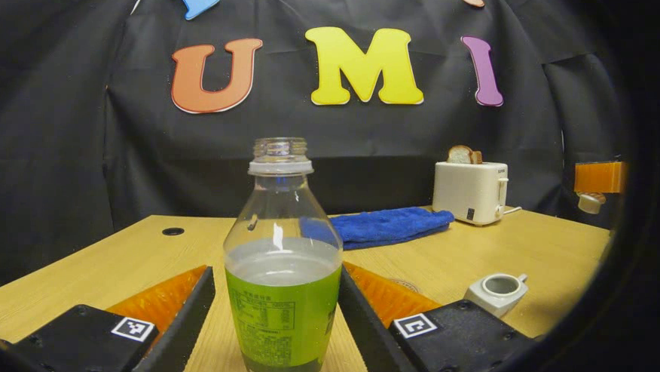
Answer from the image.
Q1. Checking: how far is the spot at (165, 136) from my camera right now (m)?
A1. 0.483 meters, roughly.

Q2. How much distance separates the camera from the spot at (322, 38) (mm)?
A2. I'd estimate 529 millimeters.

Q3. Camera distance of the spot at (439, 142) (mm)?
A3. The spot at (439, 142) sits about 632 millimeters away.

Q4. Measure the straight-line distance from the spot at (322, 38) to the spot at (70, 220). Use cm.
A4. Around 85.8 centimeters, point to point.

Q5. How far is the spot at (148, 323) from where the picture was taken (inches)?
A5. About 2.4 inches from the camera.

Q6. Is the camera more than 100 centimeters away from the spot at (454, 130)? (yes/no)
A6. no

